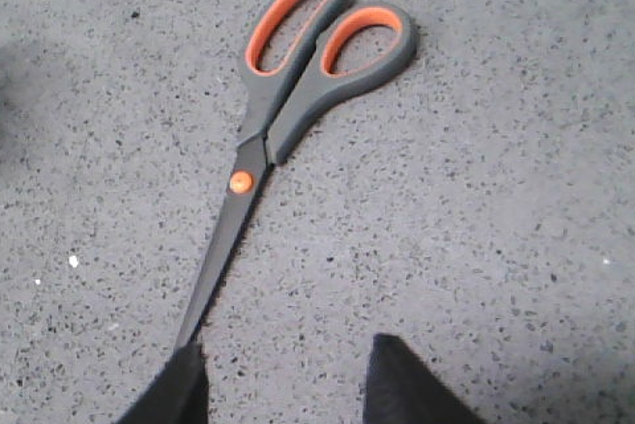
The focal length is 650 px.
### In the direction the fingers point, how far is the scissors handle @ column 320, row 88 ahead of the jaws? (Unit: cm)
19.6 cm

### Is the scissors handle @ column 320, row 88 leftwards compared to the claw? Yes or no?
no

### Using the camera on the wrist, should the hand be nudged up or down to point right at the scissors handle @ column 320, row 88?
up

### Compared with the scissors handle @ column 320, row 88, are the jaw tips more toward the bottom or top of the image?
bottom

